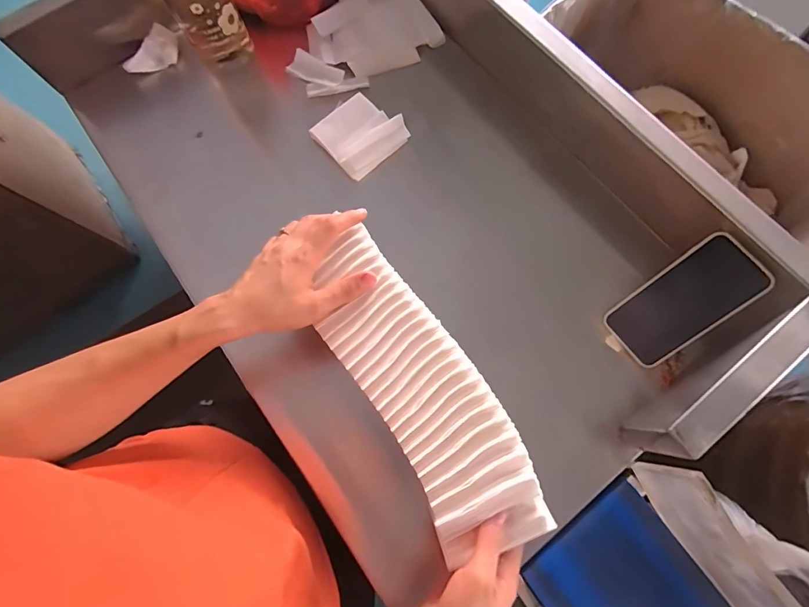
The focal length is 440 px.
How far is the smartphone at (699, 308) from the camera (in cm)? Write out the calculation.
Edge pixels: (623, 349), (752, 255)
True size parallel to the image plane ~ 17.1 cm
Apparent size = sqrt((752 - 623)**2 + (349 - 255)**2) = 160 px
Distance from the camera = focal length * true size / apparent size = 440 * 17.1 / 160 = 47.0 cm
